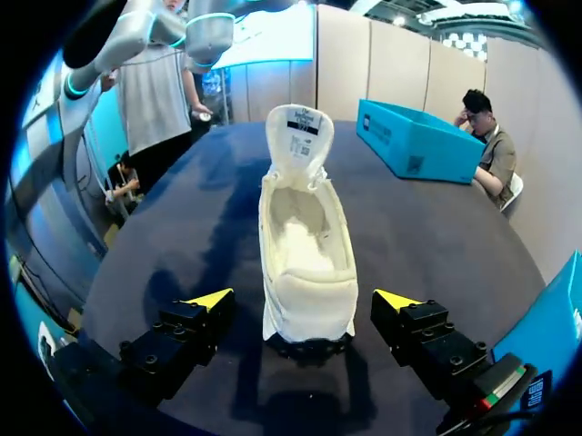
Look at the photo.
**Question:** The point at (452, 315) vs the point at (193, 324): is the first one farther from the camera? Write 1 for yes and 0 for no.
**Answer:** 1

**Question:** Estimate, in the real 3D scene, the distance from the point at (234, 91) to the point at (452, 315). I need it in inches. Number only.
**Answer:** 87.6

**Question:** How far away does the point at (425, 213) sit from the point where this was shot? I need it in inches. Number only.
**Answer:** 12.3

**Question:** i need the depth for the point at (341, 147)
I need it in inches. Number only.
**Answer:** 21.0

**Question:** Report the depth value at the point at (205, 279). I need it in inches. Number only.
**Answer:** 8.6

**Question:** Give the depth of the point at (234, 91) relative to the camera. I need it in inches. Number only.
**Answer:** 60.9

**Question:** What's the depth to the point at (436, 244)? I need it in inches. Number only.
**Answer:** 10.1

